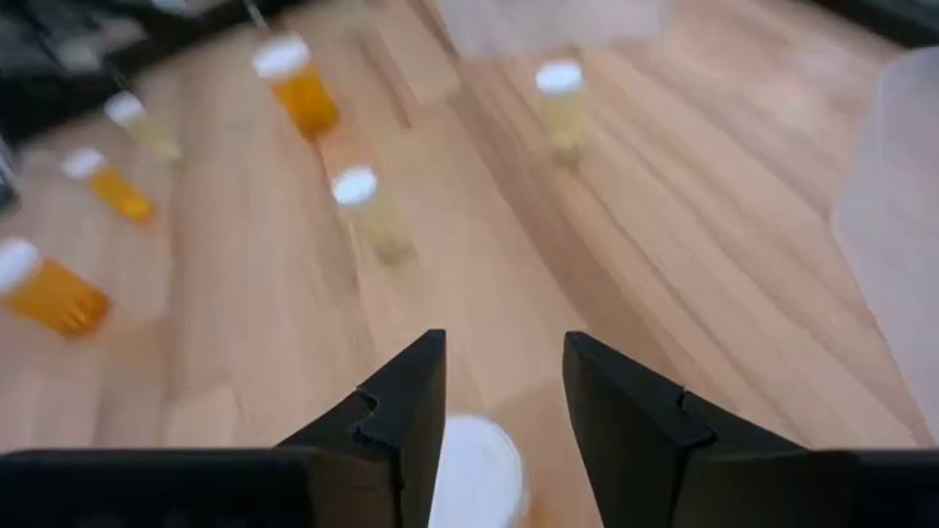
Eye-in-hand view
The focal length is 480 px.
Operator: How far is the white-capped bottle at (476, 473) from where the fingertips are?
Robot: Looks like 6.9 cm.
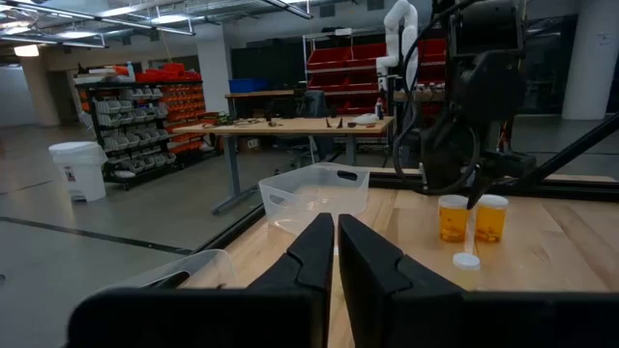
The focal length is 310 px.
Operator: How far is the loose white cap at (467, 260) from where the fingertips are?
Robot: Looks like 40.9 cm.
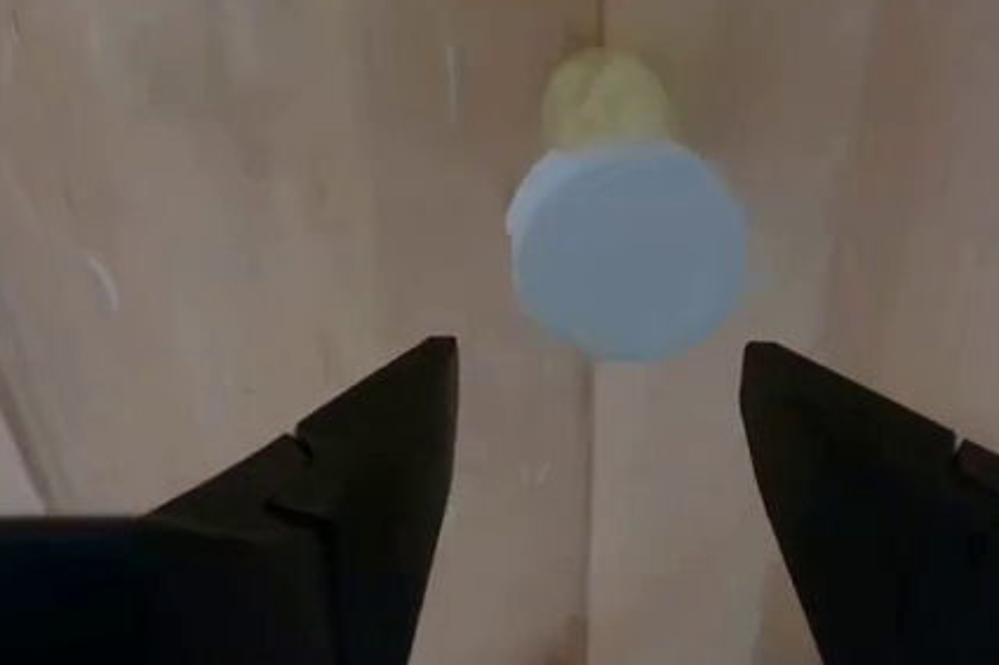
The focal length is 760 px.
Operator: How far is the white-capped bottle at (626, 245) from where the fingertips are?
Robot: Looks like 2.5 cm.
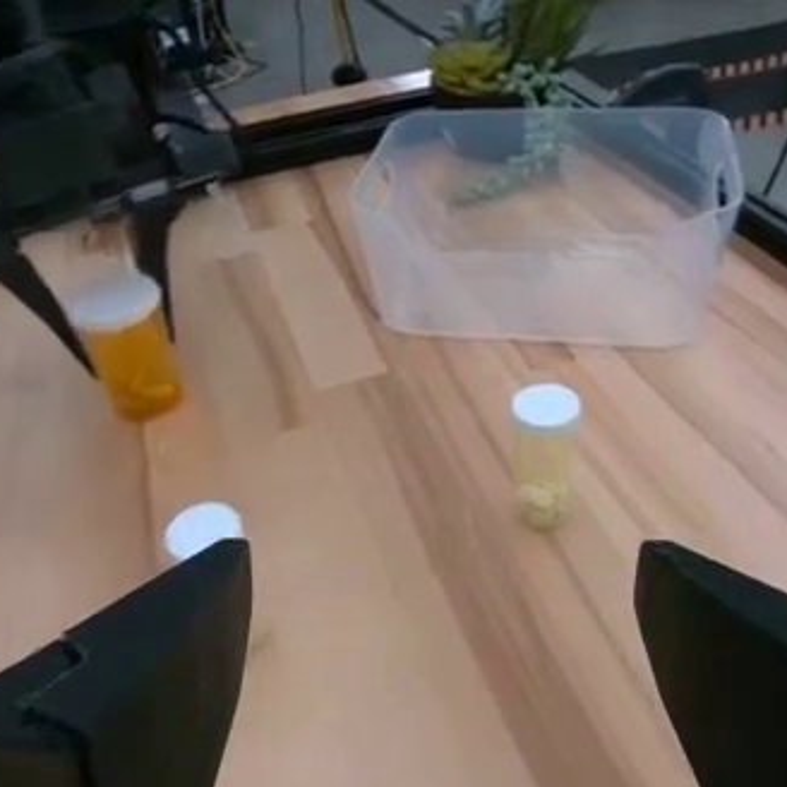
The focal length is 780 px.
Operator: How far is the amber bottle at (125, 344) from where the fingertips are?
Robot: Looks like 32.0 cm.
